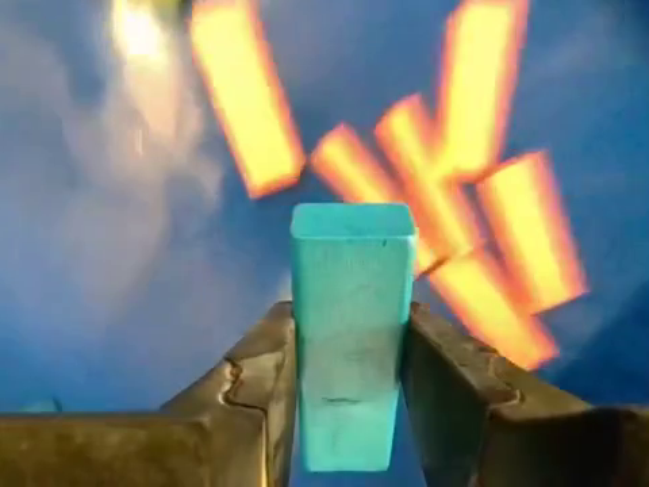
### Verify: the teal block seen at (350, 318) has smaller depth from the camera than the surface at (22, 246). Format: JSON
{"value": true}

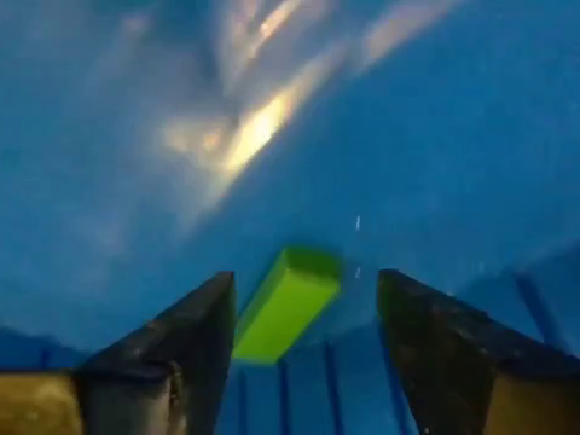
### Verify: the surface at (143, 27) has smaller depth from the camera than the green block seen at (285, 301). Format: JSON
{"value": true}

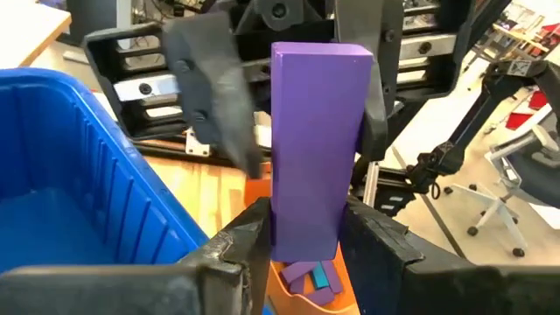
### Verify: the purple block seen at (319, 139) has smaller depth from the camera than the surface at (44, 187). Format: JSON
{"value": true}

